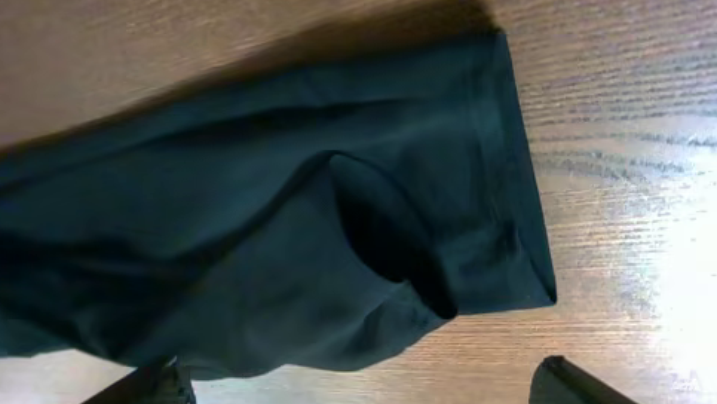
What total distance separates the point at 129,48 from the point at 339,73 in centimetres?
10.0

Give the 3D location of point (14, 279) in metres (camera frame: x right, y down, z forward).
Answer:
(-0.217, 0.049, 0.301)

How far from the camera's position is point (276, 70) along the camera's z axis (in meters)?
0.195

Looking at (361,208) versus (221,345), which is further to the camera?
(221,345)

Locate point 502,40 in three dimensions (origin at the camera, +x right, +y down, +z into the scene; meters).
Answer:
(0.048, -0.054, 0.160)

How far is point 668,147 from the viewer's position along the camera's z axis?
167mm

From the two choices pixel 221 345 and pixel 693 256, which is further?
pixel 221 345

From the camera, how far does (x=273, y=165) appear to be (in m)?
0.212

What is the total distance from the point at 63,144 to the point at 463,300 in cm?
21.7

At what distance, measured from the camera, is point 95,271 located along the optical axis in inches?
11.08

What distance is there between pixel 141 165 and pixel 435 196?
144 mm

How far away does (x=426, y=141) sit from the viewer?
0.615 ft

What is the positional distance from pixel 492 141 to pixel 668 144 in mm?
60

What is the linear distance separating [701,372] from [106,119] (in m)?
0.298

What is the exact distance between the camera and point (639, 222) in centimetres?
18.3

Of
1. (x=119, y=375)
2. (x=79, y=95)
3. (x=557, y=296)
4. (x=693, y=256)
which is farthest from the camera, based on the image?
(x=119, y=375)

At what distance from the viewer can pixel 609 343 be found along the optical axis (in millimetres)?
215

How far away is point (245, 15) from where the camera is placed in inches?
7.42

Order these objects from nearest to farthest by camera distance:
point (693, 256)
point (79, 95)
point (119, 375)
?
point (693, 256), point (79, 95), point (119, 375)

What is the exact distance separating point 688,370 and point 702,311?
3.4 centimetres

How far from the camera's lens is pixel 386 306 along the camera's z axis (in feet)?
0.718

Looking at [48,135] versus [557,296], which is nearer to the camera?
[557,296]

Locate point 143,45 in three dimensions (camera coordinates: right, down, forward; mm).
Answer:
(-93, -68, 208)
